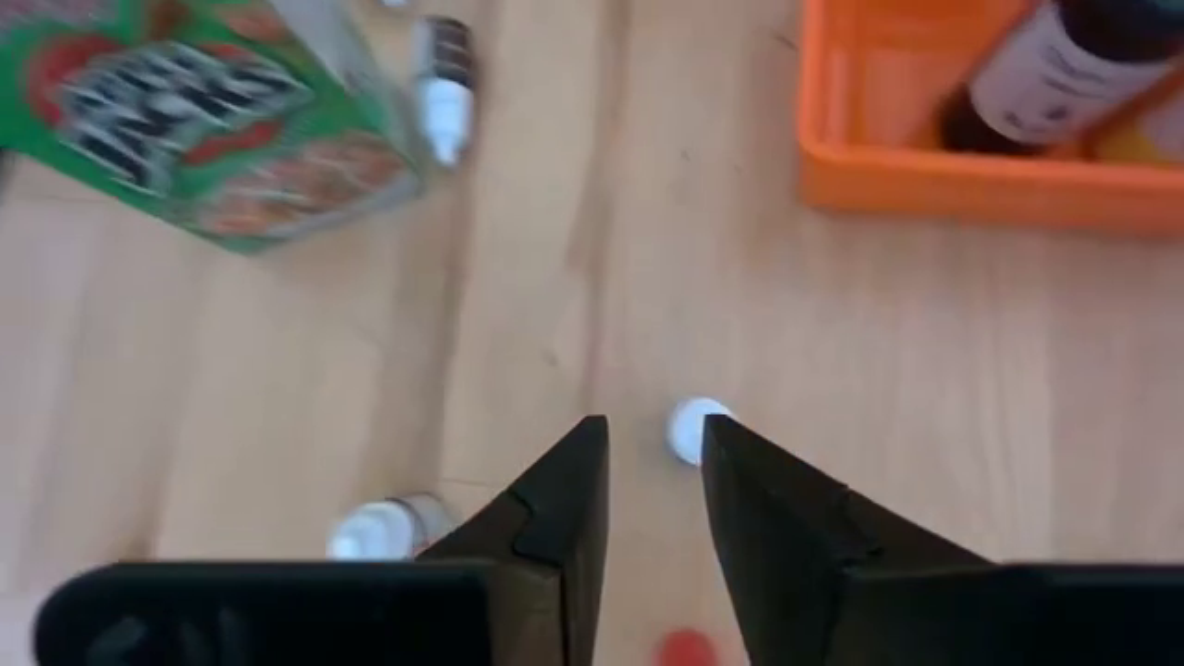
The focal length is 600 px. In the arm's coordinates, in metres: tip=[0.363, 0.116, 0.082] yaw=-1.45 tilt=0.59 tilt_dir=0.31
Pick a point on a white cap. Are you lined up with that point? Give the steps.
White cap: pixel (685, 426)
Spot straight below the gripper: (662, 453)
Offset right in the image ≈ 0.007 m
Offset up in the image ≈ 0.006 m
Image right, in the arm's axes = (cos(yaw), sin(yaw)) = (cos(-1.45), sin(-1.45)) = (0.121, -0.993)
Image up, in the arm's axes = (-sin(yaw), cos(yaw)) = (0.993, 0.121)
Move = offset right · image right + offset up · image up = 0.007 · (0.121, -0.993) + 0.006 · (0.993, 0.121) = (0.007, -0.006) m
Goal = tip + move = (0.363, 0.116) + (0.007, -0.006) = (0.370, 0.110) m
Length of the move = √(0.007² + (-0.006)²) = 0.009 m
Lined up (within 0.02 m)? 0.009 < 0.02, so yes
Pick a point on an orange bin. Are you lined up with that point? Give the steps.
Orange bin: pixel (890, 49)
Spot straight below the gripper: (662, 453)
Offset right in the image ≈ 0.082 m
Offset up in the image ≈ 0.135 m
Image right, in the arm's axes = (cos(yaw), sin(yaw)) = (cos(-1.45), sin(-1.45)) = (0.121, -0.993)
Image up, in the arm's axes = (-sin(yaw), cos(yaw)) = (0.993, 0.121)
Move = offset right · image right + offset up · image up = 0.082 · (0.121, -0.993) + 0.135 · (0.993, 0.121) = (0.144, -0.065) m
Goal = tip + move = (0.363, 0.116) + (0.144, -0.065) = (0.507, 0.051) m
Length of the move = √(0.144² + (-0.065)²) = 0.158 m
Lined up (within 0.02 m)? 0.158 ≥ 0.02, so no
